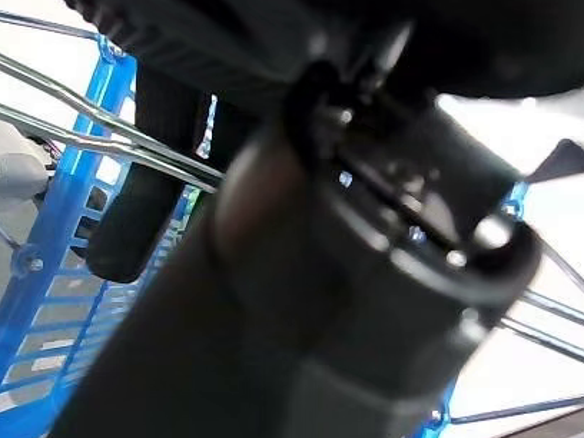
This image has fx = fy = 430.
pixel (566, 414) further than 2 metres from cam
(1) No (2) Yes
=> (1)
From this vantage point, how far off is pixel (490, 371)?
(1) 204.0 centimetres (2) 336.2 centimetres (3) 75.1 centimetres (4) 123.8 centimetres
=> (3)
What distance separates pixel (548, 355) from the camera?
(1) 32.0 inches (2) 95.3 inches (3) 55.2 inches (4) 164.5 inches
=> (1)
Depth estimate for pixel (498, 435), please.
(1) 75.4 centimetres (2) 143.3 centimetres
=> (1)
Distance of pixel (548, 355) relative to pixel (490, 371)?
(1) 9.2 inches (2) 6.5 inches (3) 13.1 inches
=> (2)
